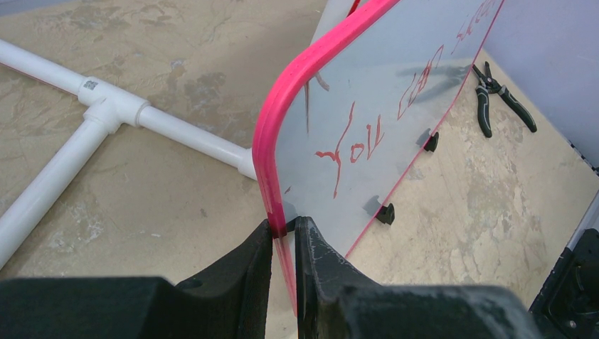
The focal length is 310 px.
Which is nearest the camera out of the spot at pixel (239, 178) and the spot at pixel (290, 122)? Format: JSON
Answer:
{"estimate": "spot at pixel (290, 122)"}
Depth of the spot at pixel (415, 185) from the viewer? Use cm. Format: JSON
Answer:
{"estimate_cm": 44}
Tell me the distance between the camera and the spot at pixel (256, 70). Use cm. Format: JSON
Answer:
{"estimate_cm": 44}
